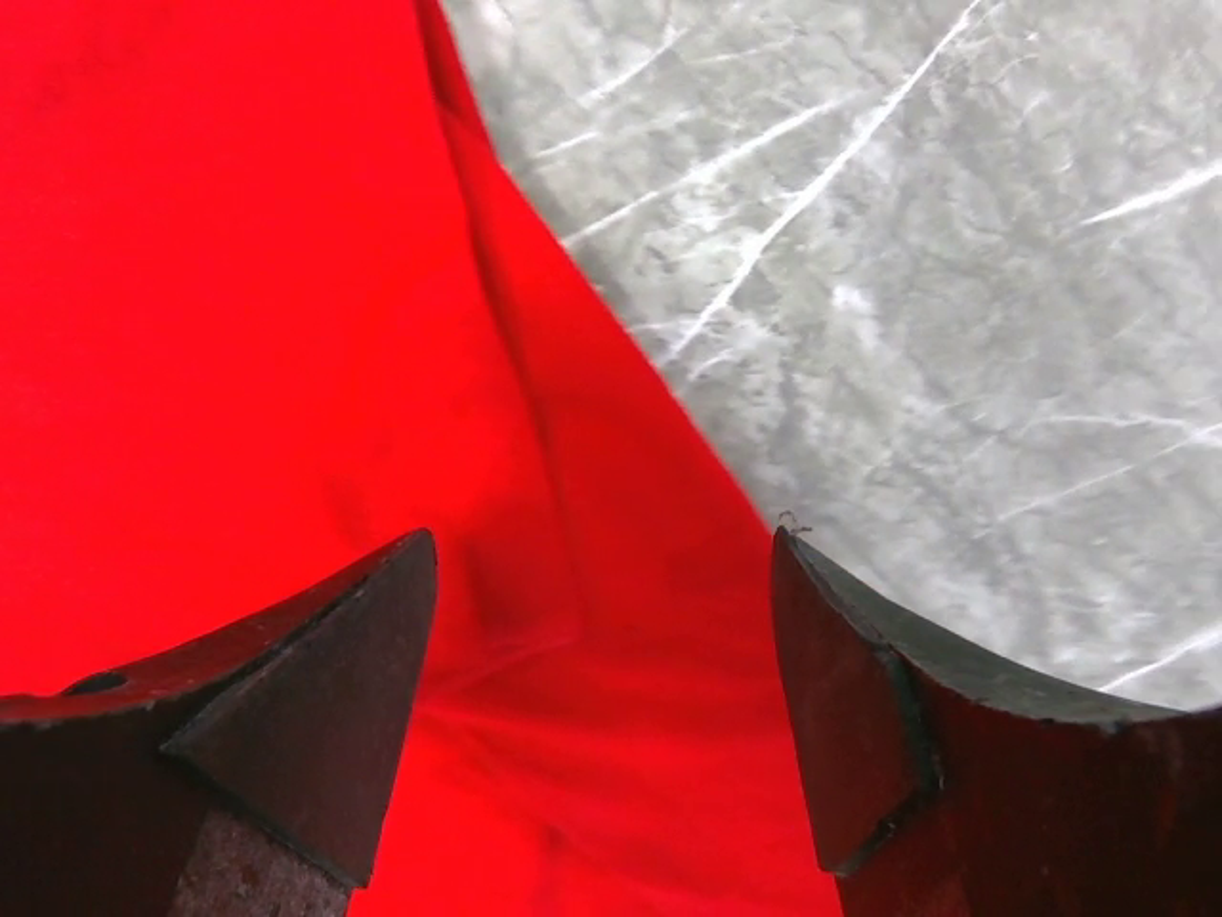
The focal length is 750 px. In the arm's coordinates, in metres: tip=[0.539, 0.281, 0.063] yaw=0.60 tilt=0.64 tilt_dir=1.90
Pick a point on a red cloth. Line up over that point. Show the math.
Red cloth: at (287, 287)
Spot straight below the gripper: (582, 505)
Offset right in the image ≈ -0.058 m
Offset up in the image ≈ 0.051 m
Image right, in the arm's axes = (cos(yaw), sin(yaw)) = (cos(0.60), sin(0.60)) = (0.825, 0.565)
Image up, in the arm's axes = (-sin(yaw), cos(yaw)) = (-0.565, 0.825)
Move = offset right × image right + offset up × image up = -0.058 × (0.825, 0.565) + 0.051 × (-0.565, 0.825) = (-0.077, 0.009) m
New position = tip + move = (0.539, 0.281) + (-0.077, 0.009) = (0.462, 0.290) m
Length of the move = √((-0.077)² + 0.009²) = 0.078 m
Lined up before the move (within 0.02 m)? 0.078 ≥ 0.02, so no
